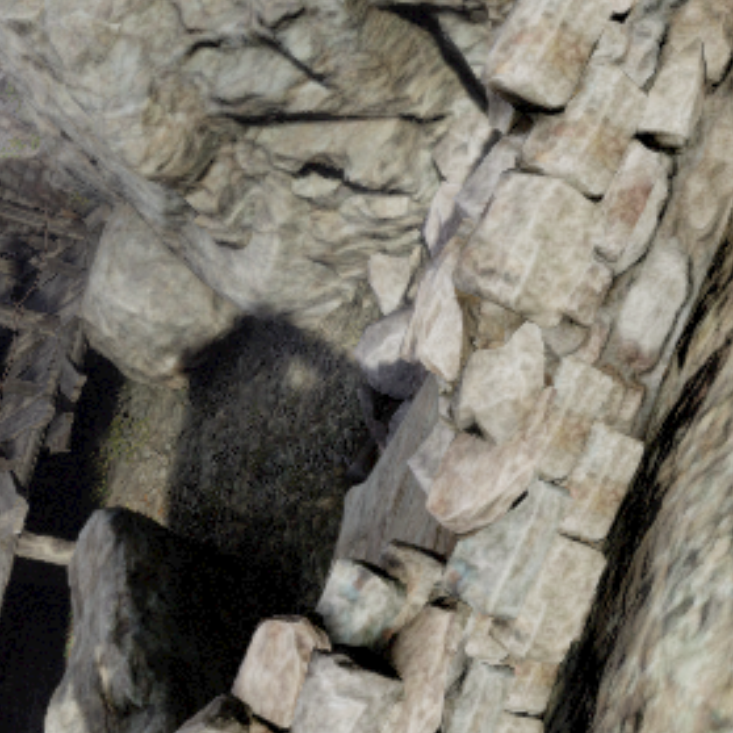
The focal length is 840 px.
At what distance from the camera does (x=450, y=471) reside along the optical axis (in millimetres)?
1494

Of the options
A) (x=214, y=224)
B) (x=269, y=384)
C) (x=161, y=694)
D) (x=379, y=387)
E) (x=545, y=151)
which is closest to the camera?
(x=545, y=151)

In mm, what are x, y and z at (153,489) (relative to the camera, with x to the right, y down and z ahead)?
(-3708, 2133, 16219)

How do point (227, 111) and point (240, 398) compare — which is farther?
point (240, 398)

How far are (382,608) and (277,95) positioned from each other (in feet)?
30.1

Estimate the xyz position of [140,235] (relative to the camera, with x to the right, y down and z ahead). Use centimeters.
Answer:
(-398, -244, 1577)

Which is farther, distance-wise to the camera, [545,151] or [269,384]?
[269,384]

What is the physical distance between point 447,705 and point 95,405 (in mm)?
18551

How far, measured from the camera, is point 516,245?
1.31m

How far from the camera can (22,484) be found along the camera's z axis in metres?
15.8

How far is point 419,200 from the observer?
10.5m

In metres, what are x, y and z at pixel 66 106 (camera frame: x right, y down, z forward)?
(-4.53, -4.06, 13.39)

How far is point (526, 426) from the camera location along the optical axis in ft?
4.67

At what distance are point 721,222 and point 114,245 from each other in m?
15.3

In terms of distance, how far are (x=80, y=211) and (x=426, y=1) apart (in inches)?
713

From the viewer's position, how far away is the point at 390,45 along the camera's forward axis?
9204mm

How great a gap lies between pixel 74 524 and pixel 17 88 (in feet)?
29.2

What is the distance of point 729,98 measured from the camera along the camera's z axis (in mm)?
1512

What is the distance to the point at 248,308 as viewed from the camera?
13.1m

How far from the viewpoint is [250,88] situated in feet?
33.1

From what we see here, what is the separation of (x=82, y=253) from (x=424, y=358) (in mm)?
18167

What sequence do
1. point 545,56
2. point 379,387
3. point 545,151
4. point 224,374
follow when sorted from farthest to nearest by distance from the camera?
point 224,374 > point 379,387 > point 545,151 > point 545,56

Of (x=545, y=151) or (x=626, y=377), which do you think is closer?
(x=545, y=151)
